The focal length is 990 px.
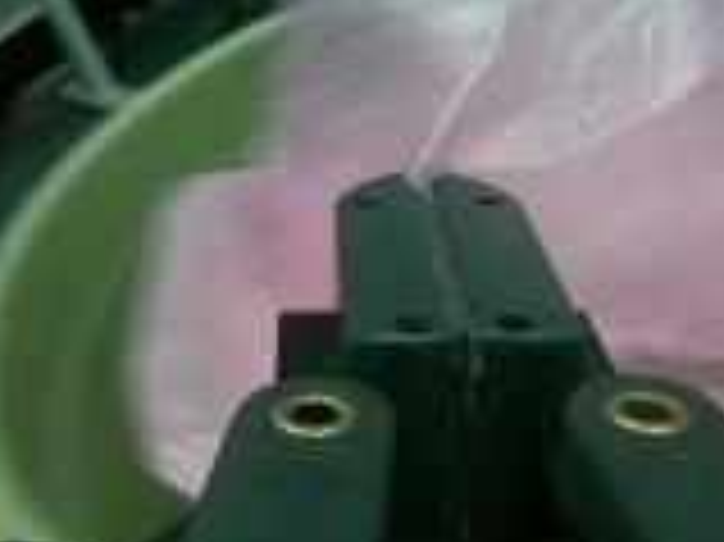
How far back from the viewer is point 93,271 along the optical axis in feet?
0.862

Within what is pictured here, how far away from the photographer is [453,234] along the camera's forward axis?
0.329ft

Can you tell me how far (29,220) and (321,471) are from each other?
20.0 cm

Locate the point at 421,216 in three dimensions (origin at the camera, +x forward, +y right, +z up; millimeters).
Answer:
(106, 6, 6)

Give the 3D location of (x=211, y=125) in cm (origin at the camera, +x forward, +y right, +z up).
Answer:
(29.2, -4.5, 4.3)

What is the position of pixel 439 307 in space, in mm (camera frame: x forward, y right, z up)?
(88, 7, -3)

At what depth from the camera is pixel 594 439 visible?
0.239ft

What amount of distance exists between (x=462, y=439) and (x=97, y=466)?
0.170 meters

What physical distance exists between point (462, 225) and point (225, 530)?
0.158ft

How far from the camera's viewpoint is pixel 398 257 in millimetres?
96

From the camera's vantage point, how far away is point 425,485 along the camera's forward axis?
0.086 m

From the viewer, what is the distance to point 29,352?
0.230 metres

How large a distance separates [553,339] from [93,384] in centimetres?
18.7

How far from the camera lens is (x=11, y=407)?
212 millimetres

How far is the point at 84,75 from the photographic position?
212.5cm

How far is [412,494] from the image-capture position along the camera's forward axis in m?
0.086
